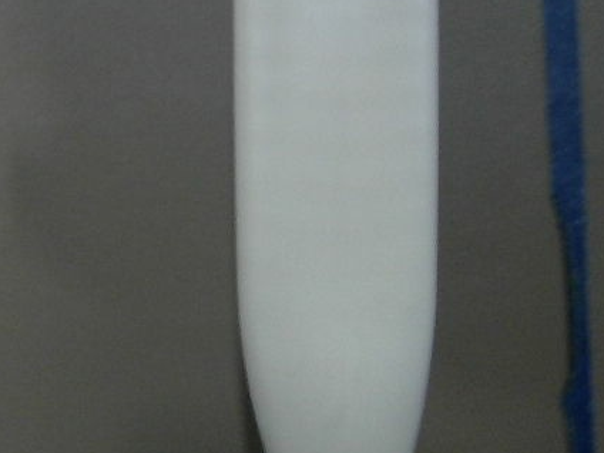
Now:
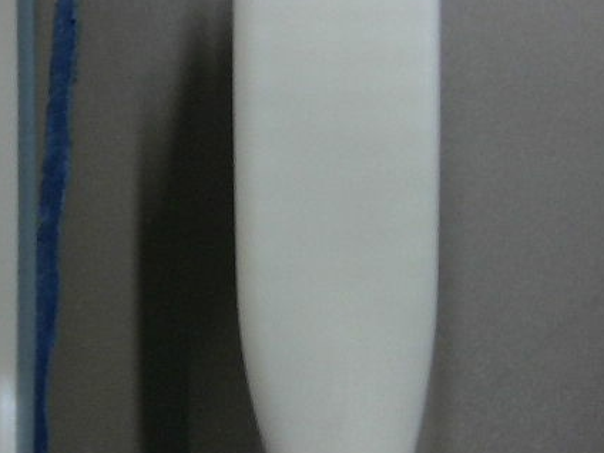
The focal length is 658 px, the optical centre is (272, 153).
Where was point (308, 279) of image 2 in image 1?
moved
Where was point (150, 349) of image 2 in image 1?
out of view
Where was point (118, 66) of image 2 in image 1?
out of view
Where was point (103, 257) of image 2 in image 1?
out of view
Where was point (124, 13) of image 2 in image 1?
out of view
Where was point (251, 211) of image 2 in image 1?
moved
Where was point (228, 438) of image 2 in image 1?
out of view
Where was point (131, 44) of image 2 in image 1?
out of view
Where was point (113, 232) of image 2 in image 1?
out of view
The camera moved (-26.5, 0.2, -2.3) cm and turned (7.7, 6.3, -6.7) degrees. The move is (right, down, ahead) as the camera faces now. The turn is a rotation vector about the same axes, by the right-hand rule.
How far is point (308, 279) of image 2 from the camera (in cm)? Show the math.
In image 1: it moved, so can't triangulate
Depth ≈ 12.0 cm
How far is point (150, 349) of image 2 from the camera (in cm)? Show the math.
In image 1: out of view, so can't triangulate
Depth ≈ 22.9 cm
